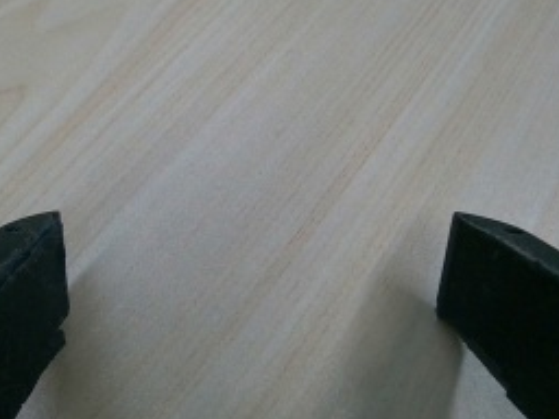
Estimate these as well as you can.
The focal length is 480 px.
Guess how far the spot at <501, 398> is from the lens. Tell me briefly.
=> The range from the camera to the spot at <501, 398> is 4.0 inches.
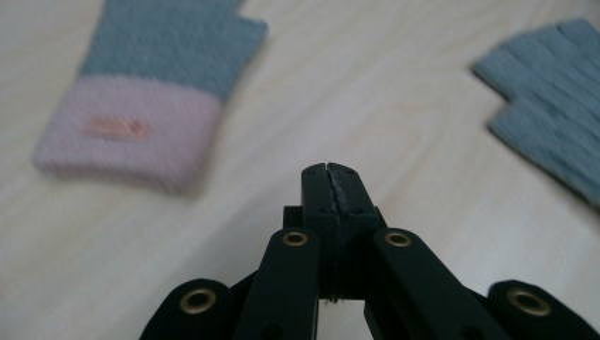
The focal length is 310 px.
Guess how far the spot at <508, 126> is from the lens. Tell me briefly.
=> The range from the camera to the spot at <508, 126> is 6.7 inches.
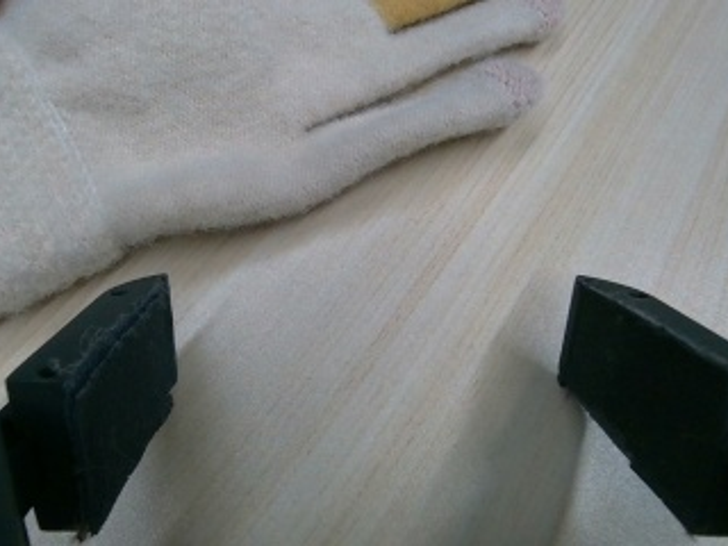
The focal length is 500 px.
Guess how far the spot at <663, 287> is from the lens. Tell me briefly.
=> The range from the camera to the spot at <663, 287> is 4.6 inches.
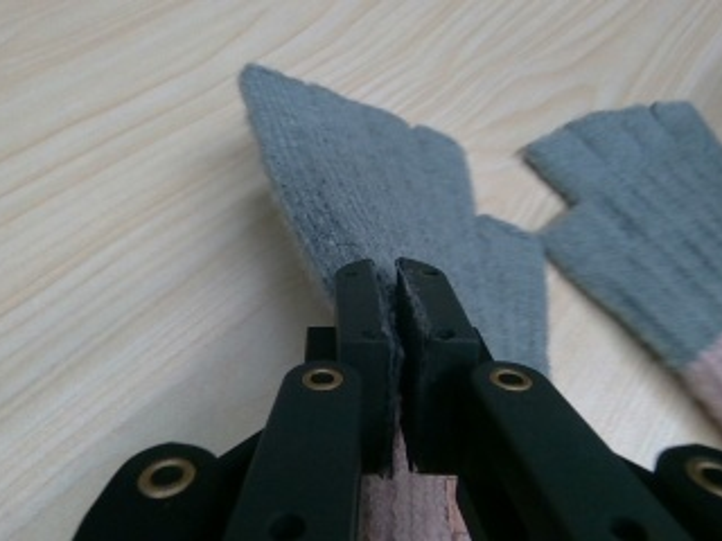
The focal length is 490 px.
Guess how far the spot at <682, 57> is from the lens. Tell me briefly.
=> The range from the camera to the spot at <682, 57> is 10.6 inches.
